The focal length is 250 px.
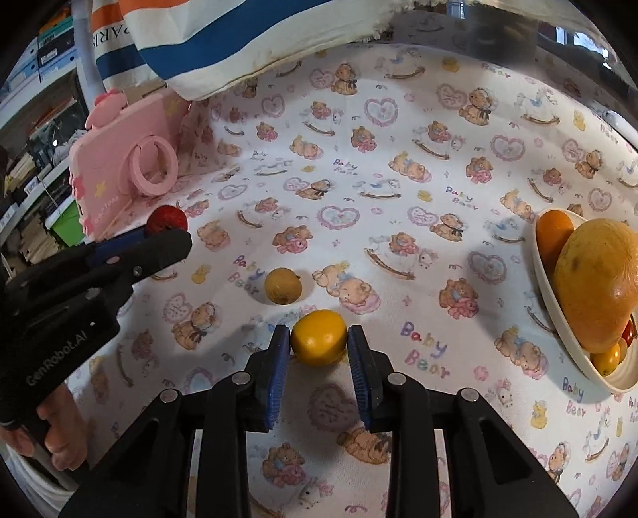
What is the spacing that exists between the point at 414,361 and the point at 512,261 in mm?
125

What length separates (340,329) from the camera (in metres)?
0.118

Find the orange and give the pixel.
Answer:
[552, 235]

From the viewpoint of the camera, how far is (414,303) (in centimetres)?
14.6

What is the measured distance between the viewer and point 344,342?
0.119m

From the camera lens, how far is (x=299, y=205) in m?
0.221

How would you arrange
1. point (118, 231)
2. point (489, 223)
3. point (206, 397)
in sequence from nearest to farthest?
point (206, 397)
point (489, 223)
point (118, 231)

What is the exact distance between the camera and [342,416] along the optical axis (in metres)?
0.109

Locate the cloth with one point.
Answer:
(359, 132)

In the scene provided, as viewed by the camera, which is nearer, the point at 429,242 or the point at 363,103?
the point at 429,242

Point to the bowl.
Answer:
[544, 279]

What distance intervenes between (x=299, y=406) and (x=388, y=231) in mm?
143

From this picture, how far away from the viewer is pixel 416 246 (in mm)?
176

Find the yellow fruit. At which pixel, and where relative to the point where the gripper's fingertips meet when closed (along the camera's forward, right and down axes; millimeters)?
(318, 338), offset (-16, -1, -3)

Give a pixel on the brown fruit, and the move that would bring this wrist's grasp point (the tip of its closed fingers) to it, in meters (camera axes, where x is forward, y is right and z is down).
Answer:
[283,286], offset (0.013, -0.022, -0.026)

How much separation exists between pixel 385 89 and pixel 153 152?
0.327 metres

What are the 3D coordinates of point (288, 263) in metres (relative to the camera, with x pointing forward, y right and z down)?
(0.178, -0.022, -0.004)

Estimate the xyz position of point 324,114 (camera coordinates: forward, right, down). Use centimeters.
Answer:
(23.8, 0.6, -17.4)

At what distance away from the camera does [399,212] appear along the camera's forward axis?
0.664 ft

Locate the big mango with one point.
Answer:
[596, 279]

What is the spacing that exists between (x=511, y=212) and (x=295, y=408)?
0.264 meters

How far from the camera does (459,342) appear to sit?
0.125 m

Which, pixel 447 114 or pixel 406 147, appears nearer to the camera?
pixel 447 114
